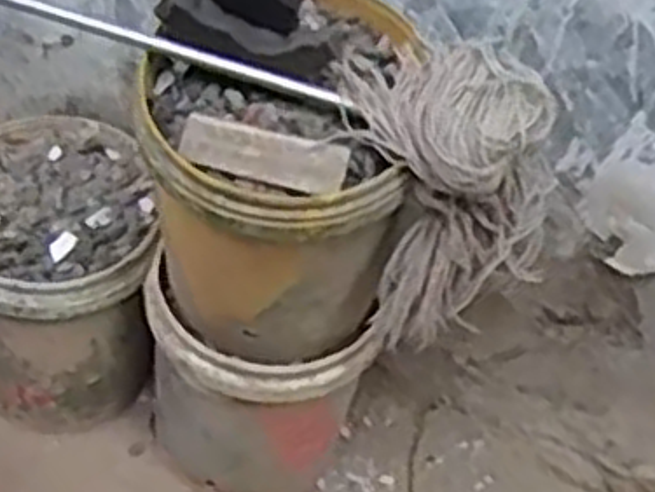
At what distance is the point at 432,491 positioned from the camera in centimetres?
180.6

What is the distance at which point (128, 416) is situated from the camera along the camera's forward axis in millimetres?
1812

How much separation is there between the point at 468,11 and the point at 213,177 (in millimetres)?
406

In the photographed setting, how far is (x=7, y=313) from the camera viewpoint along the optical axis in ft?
5.010

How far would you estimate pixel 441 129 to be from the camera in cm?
116.4

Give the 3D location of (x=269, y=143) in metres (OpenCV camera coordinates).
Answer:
(-0.058, -0.101, 1.168)

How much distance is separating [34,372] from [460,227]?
70.7cm

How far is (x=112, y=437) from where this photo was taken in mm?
1777

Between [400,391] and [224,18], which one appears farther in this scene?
[400,391]

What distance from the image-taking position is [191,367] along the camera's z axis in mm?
1460

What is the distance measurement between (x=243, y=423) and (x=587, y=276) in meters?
0.500

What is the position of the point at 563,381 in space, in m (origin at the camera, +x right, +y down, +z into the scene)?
(0.343, 0.198, 1.729)

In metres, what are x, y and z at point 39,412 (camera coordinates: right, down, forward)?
(-0.430, 0.249, 1.717)

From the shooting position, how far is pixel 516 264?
4.251 ft

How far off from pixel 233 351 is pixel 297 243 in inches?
11.99

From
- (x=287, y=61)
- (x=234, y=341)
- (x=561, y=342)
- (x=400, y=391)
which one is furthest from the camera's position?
(x=400, y=391)

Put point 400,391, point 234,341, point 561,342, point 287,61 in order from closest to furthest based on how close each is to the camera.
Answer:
point 287,61
point 234,341
point 561,342
point 400,391

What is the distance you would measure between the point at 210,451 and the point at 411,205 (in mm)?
554

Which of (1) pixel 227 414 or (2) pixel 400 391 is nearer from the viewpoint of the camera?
(1) pixel 227 414

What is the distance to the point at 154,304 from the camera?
5.163ft

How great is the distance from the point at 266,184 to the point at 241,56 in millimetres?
148

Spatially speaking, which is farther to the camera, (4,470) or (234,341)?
(4,470)

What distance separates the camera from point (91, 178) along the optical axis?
5.267 ft
